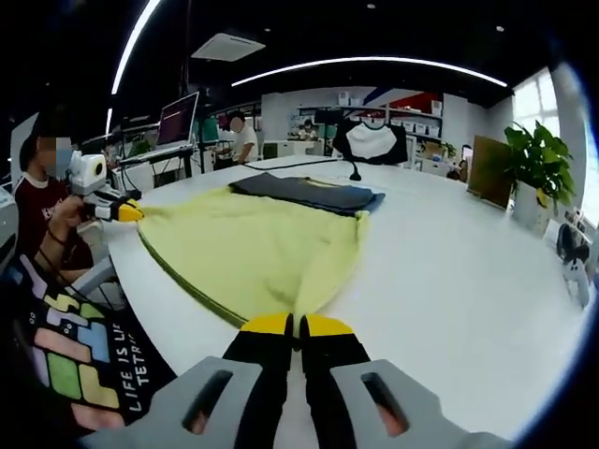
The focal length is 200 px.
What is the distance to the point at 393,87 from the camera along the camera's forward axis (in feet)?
12.71

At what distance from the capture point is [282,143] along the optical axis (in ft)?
11.58

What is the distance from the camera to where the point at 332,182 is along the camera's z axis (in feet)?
1.75

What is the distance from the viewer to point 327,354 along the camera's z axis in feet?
0.21

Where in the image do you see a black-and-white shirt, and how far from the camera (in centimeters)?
[372,139], 108.1 centimeters

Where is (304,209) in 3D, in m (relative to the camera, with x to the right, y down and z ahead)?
(0.012, -0.025, 0.343)

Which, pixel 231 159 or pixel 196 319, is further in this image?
pixel 231 159

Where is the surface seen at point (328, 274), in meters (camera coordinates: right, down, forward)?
(0.028, 0.047, 0.177)

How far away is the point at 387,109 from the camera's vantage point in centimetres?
402.4

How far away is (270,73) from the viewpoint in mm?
3701

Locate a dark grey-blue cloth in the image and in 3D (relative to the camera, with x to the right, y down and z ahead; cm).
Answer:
[305,192], at (1.7, -6.7, 41.9)

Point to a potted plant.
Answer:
(535, 164)

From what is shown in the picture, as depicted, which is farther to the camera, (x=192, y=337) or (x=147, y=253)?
(x=147, y=253)

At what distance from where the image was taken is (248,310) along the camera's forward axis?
0.14 meters

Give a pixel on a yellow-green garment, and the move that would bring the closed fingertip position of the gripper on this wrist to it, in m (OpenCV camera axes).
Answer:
[253,253], offset (-0.062, -0.022, 0.089)

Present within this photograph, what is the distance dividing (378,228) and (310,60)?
4.50m

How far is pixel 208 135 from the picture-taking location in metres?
1.71

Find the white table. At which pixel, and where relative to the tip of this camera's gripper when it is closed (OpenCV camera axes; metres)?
(449,271), offset (0.171, 0.003, 0.052)

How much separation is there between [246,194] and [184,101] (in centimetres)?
69.8

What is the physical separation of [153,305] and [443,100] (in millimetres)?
5724

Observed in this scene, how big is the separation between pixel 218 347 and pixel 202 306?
0.152 ft

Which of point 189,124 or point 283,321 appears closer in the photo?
point 283,321
